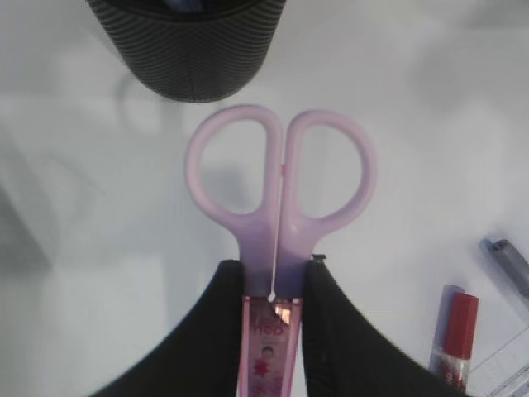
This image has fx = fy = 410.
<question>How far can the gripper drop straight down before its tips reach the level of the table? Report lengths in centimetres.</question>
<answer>9</answer>
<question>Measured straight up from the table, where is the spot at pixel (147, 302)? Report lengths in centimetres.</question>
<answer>0</answer>
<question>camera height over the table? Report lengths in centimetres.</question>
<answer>21</answer>
